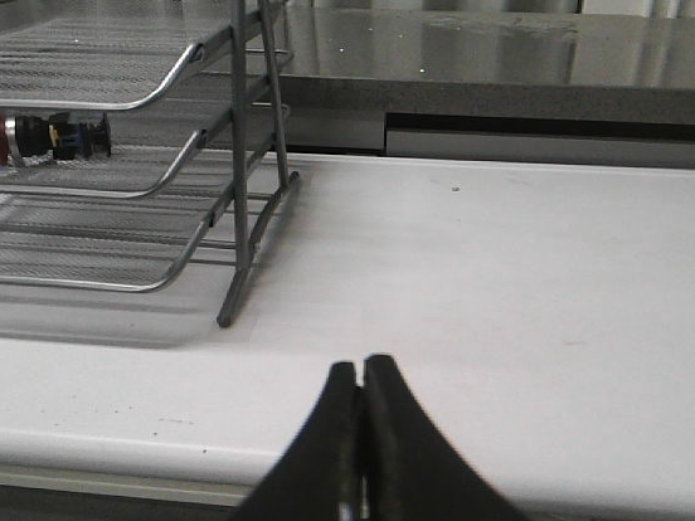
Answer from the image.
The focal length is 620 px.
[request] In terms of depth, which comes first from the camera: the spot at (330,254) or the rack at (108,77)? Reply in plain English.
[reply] The nearer one is the rack at (108,77).
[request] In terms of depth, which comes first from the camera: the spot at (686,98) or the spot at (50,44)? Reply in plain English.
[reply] The nearer one is the spot at (50,44).
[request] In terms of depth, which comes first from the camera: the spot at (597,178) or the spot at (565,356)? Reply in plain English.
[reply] The nearer one is the spot at (565,356).
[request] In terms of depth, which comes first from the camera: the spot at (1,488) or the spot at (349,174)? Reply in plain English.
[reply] The nearer one is the spot at (1,488).
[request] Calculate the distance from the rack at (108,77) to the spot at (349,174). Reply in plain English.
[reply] About 31.0 centimeters, straight-line.
